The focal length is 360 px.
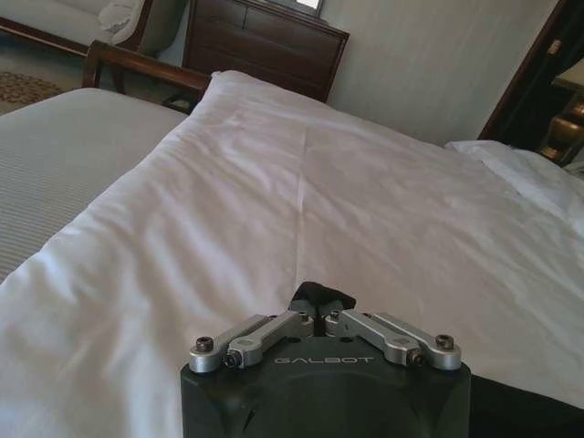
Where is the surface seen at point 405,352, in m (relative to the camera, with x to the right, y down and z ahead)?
(0.050, 0.057, 0.158)

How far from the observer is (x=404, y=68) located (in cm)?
313.8

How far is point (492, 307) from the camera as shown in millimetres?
557

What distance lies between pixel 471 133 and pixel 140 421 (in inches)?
147.76

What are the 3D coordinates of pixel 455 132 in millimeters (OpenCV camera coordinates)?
(1551, -868, 3402)

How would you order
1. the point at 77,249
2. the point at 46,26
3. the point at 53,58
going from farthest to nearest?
the point at 53,58 → the point at 46,26 → the point at 77,249

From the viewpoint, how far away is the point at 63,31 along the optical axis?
2443 mm

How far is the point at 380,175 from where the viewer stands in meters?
0.902

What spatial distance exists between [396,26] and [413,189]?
2.663 m

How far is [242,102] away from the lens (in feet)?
3.619

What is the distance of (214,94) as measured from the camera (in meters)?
1.136

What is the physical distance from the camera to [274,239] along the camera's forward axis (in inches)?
20.37

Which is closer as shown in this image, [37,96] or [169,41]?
[37,96]

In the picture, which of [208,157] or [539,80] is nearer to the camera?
[208,157]

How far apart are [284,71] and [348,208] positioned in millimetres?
2347

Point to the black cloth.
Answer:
(312, 292)

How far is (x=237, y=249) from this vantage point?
0.475 m

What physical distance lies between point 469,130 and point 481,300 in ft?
10.837
